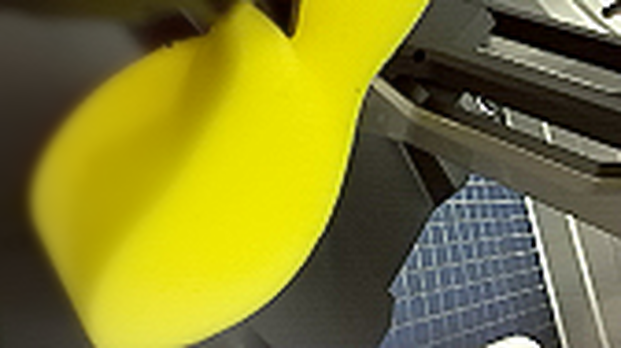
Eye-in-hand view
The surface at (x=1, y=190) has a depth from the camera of 18.5 centimeters.
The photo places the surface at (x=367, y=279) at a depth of 35.4 centimeters.
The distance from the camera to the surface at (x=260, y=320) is 27.0 centimeters.
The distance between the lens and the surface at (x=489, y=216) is 94.6 centimeters.
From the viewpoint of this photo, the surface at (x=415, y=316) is 72.0 centimeters away.
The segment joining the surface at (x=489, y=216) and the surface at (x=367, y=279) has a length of 74.2 centimeters.
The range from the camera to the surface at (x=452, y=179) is 46.5 centimeters.
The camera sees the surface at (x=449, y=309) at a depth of 77.5 centimeters.
